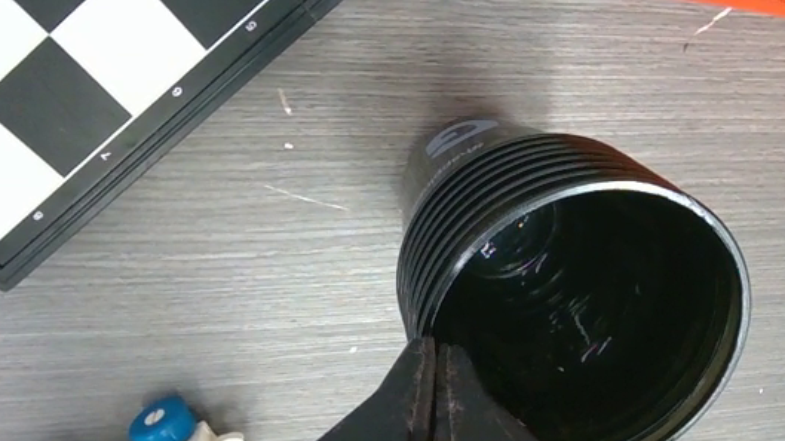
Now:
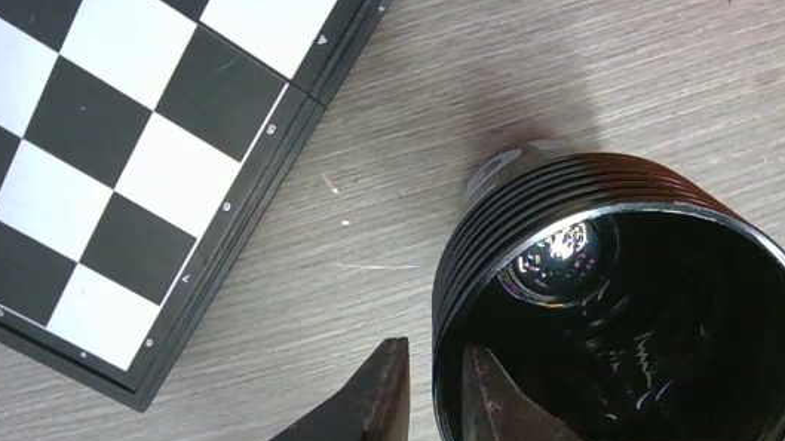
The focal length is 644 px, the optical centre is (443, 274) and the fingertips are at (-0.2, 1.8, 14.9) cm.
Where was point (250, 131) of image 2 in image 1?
[227, 20]
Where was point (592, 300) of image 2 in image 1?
[531, 272]
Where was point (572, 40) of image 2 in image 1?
[551, 38]
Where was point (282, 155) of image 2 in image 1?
[253, 56]
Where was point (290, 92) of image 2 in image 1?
out of view
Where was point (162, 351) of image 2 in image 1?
[51, 228]
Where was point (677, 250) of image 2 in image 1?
[618, 245]
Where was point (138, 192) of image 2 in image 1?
[77, 45]
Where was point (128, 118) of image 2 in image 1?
out of view
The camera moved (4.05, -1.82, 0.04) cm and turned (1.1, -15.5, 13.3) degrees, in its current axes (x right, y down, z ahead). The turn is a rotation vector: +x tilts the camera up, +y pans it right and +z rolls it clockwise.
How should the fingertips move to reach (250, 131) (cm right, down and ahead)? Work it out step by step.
Match in image 1: (227, 20)
Lens distortion: small
Corrected for the turn = (227, 20) rotated by (-1.1, 15.5, -13.3) degrees = (361, 82)
Parallax in x = 361 - 250 = 111 px
Pixels from centre = 361 - 443 = -82 px
Depth = (focal length * move right - pixels from centre * move ahead) / parallax = (644 * 4.05 - (-82) * 0.04) / 111 = (2608.2 - (-3.28)) / 111 = 2611.48 / 111 = 23.5 cm
Right of the camera = (x - centre x) * depth / focal length = (250 - 443) * 23.5 / 644 = -7.0 cm
Down from the camera = (y - centre y) * depth / focal length = (131 - 274) * 23.5 / 644 = -5.2 cm
Offset = (right, down, depth) - fingertips = (-7.0, -5.2, 23.5) - (-0.2, 1.8, 14.9) = (-6.8, -7.0, 8.6) cm
Would the fingertips close on that exact spot? no
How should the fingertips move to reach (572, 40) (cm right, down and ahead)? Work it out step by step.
Match in image 1: (551, 38)
Lens distortion: small
Corrected for the turn = (551, 38) rotated by (-1.1, 15.5, -13.3) degrees = (678, -6)
Parallax in x = 678 - 572 = 106 px
Pixels from centre = 678 - 443 = 235 px
Depth = (focal length * move right - pixels from centre * move ahead) / parallax = (644 * 4.05 - 235 * 0.04) / 106 = (2608.2 - 9.4) / 106 = 2598.8 / 106 = 24.5 cm
Right of the camera = (x - centre x) * depth / focal length = (572 - 443) * 24.5 / 644 = 4.9 cm
Down from the camera = (y - centre y) * depth / focal length = (40 - 274) * 24.5 / 644 = -8.9 cm
Offset = (right, down, depth) - fingertips = (4.9, -8.9, 24.5) - (-0.2, 1.8, 14.9) = (5.1, -10.7, 9.6) cm
Would the fingertips close on that exact spot? no
